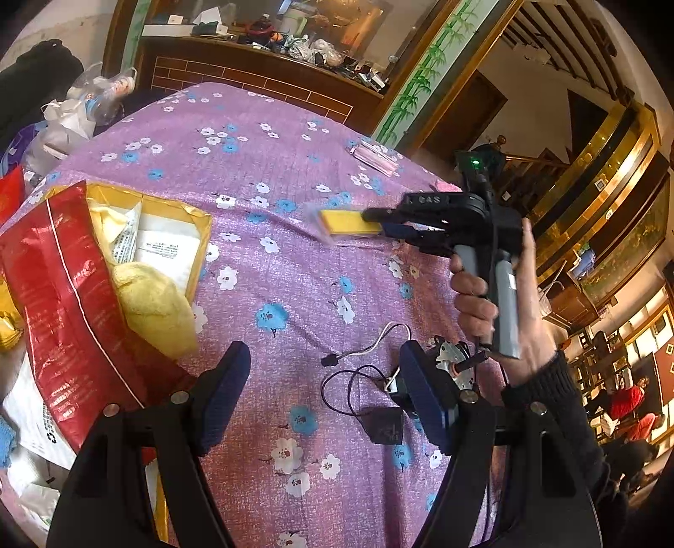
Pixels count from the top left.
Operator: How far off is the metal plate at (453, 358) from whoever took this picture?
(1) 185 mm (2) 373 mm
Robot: (1)
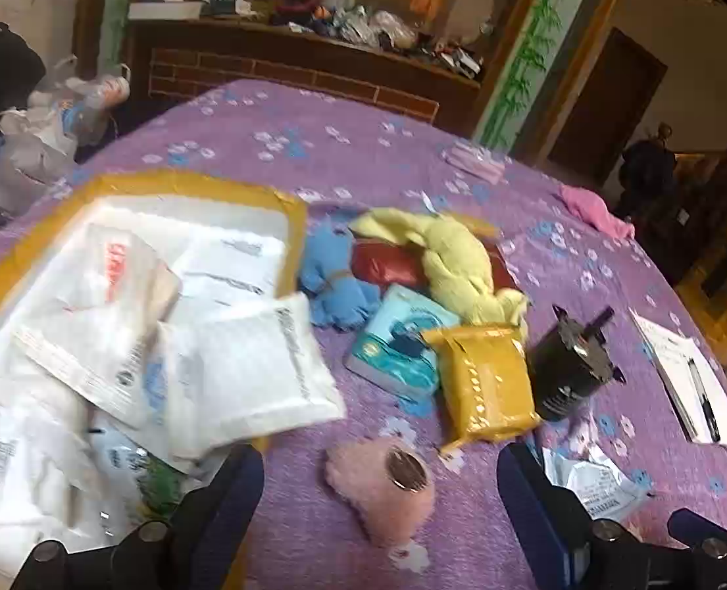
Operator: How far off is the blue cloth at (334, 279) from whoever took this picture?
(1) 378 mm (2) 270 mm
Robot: (2)
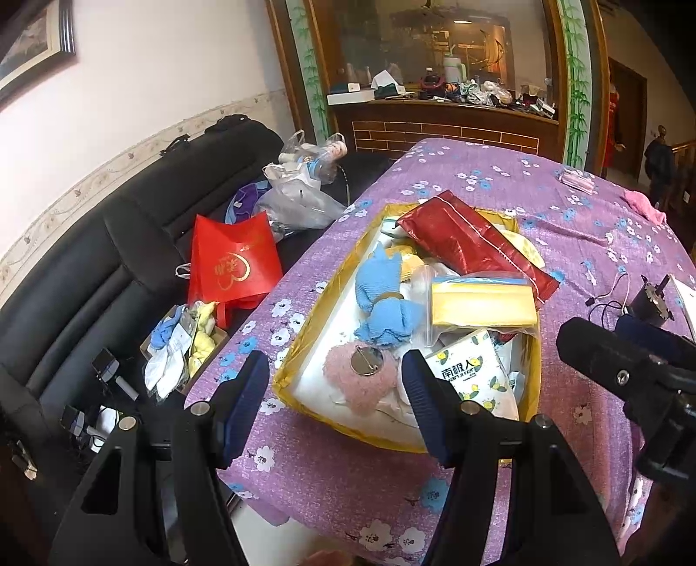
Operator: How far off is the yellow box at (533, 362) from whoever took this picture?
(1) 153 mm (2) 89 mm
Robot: (1)
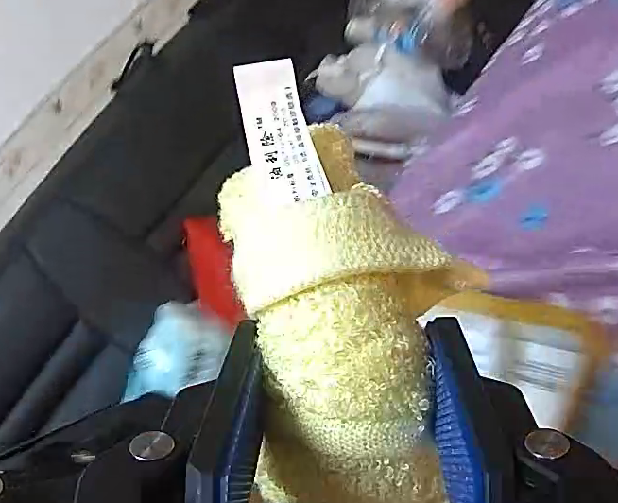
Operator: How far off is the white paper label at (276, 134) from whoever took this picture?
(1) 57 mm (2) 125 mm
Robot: (2)
